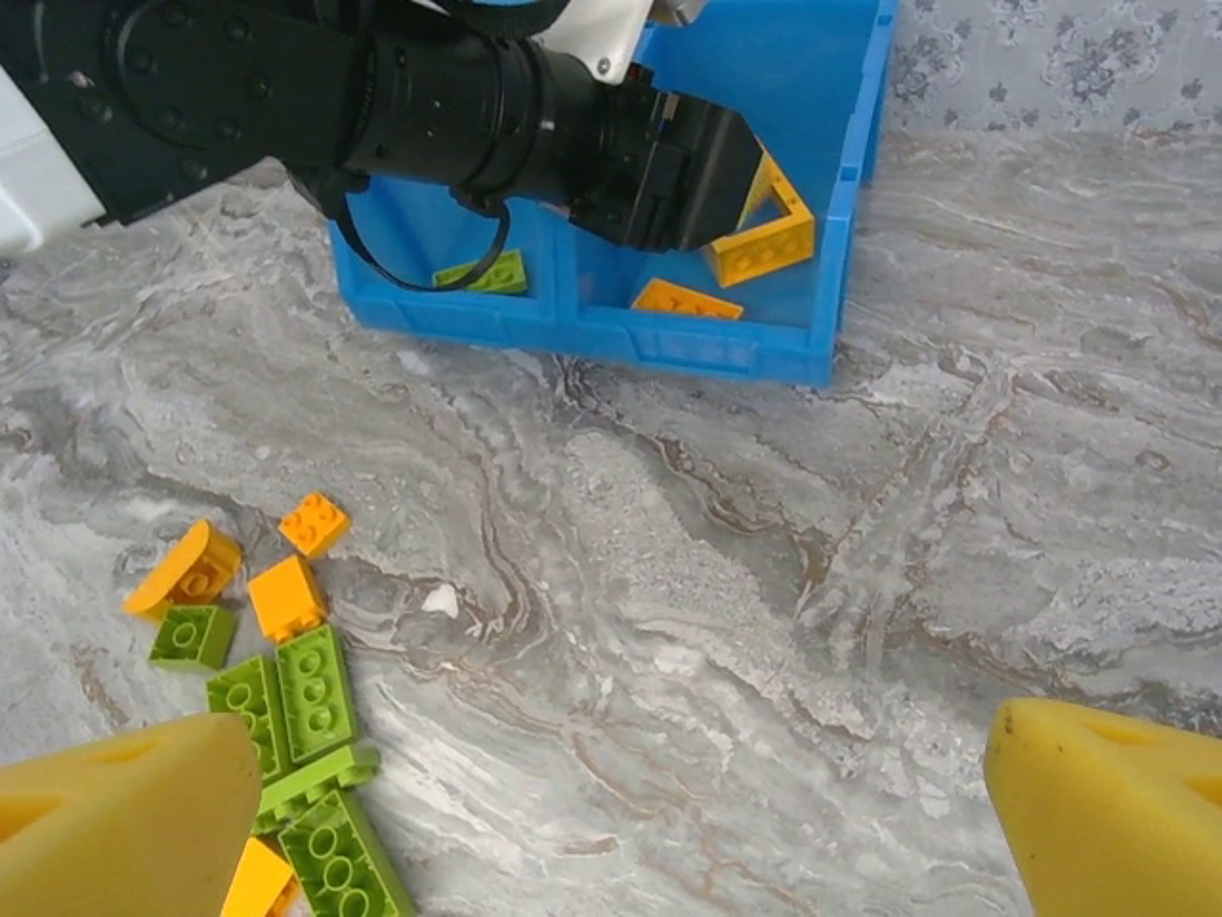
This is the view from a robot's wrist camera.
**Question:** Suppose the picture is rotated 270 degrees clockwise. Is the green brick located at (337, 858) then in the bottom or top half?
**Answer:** Bottom.

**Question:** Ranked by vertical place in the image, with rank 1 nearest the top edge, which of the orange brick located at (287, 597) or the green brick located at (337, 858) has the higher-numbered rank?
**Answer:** The green brick.

